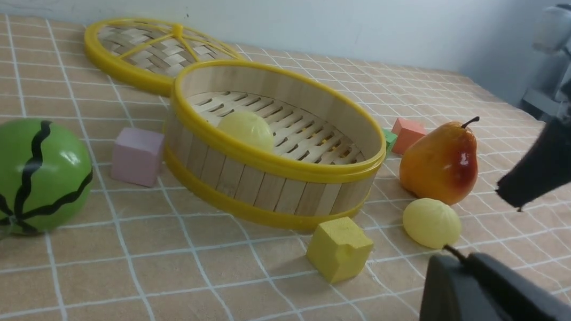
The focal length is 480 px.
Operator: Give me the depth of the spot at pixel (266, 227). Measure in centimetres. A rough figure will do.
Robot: Maybe 42 cm.
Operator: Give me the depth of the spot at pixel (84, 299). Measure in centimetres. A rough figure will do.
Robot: Maybe 30 cm.
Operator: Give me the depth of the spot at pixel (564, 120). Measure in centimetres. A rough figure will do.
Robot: Maybe 37 cm.
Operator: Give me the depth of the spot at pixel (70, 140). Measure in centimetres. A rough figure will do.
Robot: Maybe 32 cm.
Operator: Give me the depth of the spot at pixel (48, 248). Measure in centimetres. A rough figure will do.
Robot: Maybe 32 cm.
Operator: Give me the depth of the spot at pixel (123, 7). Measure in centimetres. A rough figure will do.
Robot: Maybe 71 cm.
